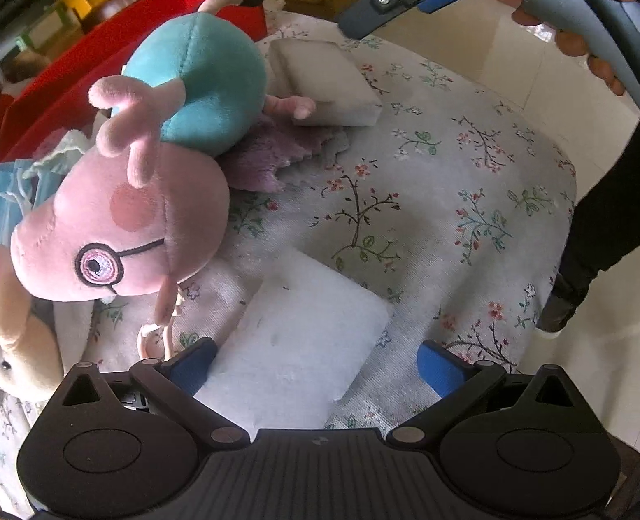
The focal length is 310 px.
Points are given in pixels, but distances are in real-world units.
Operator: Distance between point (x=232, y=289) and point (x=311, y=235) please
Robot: I get 6.1 centimetres.
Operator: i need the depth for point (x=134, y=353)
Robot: 17.2 centimetres, roughly.
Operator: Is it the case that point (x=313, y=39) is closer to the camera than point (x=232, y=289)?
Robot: no
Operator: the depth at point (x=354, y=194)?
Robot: I'd estimate 20.8 centimetres.
